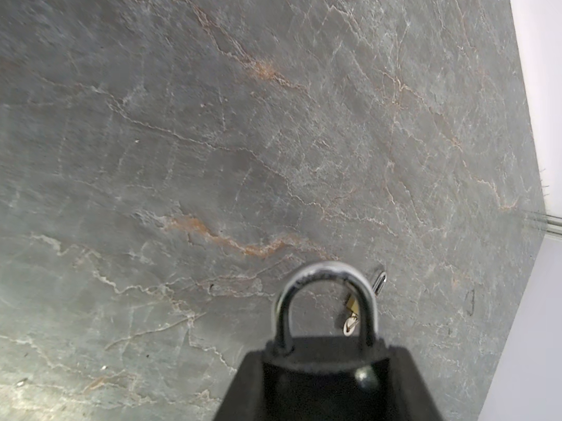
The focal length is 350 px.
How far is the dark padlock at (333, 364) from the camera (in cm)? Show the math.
True size ≈ 3.0 cm
Edges: (263, 364), (388, 364)
Size in the image = 388 - 263 = 125 px
Distance = focal length · true size / size in the image = 350 · 3.0 / 125 = 8.4 cm
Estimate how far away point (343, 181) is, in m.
0.291
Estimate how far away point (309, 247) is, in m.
0.274
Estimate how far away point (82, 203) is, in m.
0.168
